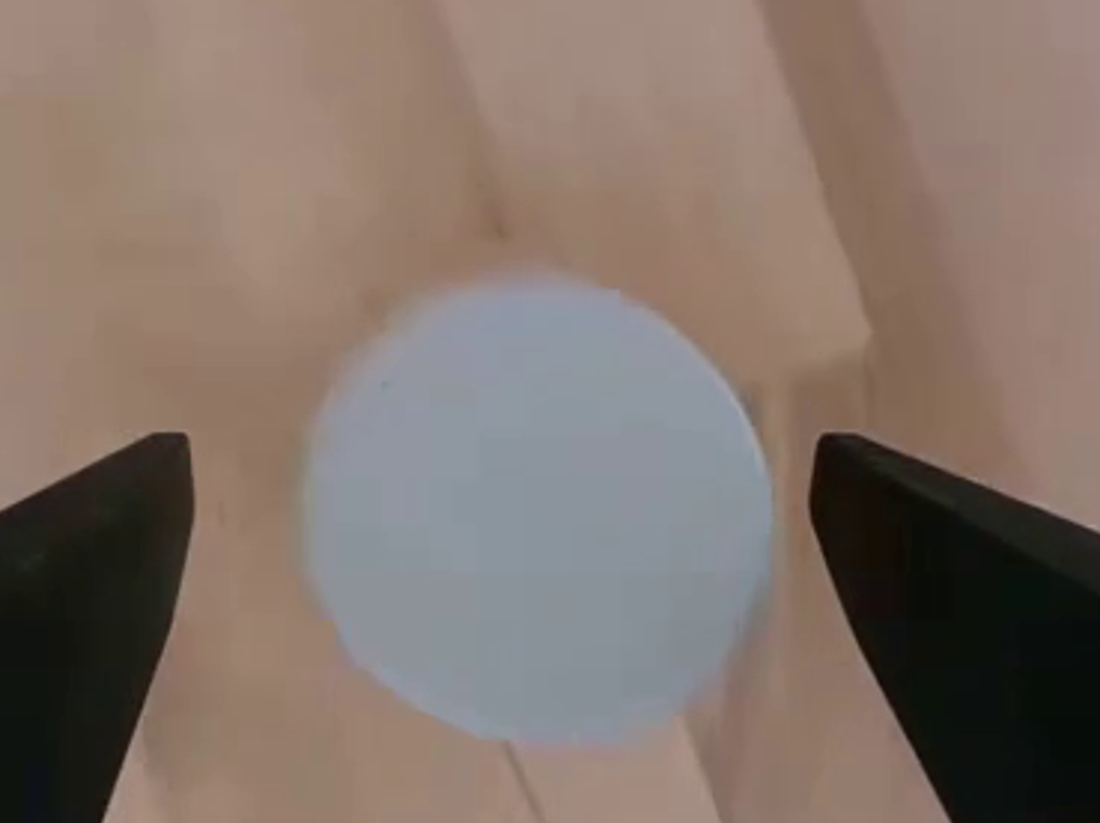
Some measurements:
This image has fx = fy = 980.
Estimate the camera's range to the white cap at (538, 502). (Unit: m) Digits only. 0.089
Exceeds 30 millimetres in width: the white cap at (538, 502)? Yep
